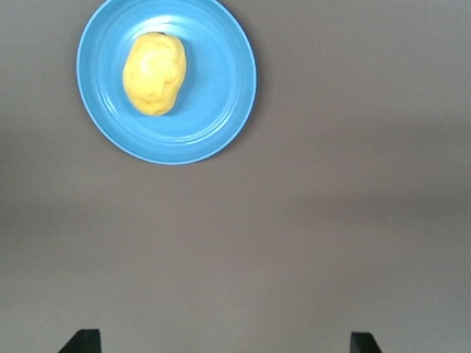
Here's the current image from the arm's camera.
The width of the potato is 6.2 cm.
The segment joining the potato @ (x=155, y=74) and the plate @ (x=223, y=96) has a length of 8.7 cm.
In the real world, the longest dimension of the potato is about 8.6 cm.
